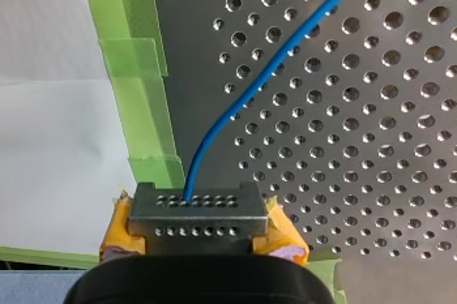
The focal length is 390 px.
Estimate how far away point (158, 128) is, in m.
0.287
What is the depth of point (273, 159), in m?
0.274
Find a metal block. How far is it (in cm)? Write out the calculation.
Pixel: (212, 225)
Opposite edges: (129, 218), (267, 218)
Size in pixels = 267 - 129 = 138 px
Physical size ≈ 4.2 cm
Distance = focal length · physical size / size in pixels = 390 · 4.2 / 138 = 11.9 cm
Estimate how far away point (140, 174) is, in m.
0.320
